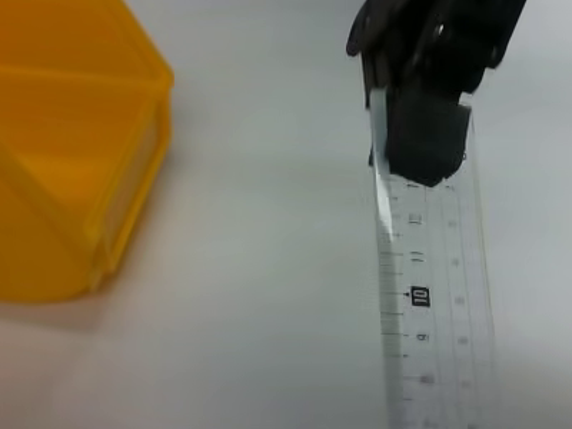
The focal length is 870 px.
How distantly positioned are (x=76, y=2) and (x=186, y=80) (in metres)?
0.136

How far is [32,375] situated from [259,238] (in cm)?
13.4

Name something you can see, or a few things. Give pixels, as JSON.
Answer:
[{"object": "ruler", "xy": [434, 342]}]

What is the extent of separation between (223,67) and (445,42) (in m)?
0.308

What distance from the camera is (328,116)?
0.537 metres

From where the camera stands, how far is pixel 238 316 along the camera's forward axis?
0.417 meters

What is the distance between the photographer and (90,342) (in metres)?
0.405

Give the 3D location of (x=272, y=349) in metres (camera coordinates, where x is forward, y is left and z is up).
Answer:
(0.402, 0.006, -0.062)

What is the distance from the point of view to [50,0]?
44.0 cm

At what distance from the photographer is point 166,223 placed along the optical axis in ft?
1.525

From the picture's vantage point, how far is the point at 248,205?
476 millimetres

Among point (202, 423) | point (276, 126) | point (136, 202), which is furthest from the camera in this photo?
point (276, 126)

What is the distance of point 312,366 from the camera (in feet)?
1.297

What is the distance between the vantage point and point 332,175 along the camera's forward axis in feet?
1.625

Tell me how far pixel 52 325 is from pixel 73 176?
0.359 ft

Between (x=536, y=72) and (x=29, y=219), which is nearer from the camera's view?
(x=29, y=219)

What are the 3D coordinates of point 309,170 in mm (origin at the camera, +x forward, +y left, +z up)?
(499, -14, 25)

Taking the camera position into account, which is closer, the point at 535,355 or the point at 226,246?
the point at 535,355
